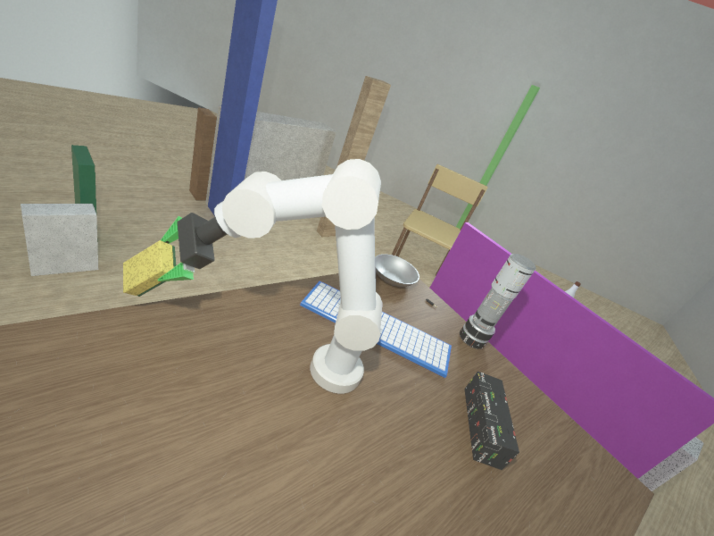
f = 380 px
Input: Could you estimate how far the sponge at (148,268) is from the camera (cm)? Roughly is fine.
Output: roughly 76 centimetres
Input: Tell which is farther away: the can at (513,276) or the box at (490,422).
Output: the can
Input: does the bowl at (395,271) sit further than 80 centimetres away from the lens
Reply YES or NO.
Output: YES
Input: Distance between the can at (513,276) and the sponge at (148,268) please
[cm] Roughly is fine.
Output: roughly 88 centimetres
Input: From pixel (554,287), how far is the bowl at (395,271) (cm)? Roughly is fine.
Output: roughly 55 centimetres
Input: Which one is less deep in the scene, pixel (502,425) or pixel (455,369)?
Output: pixel (502,425)
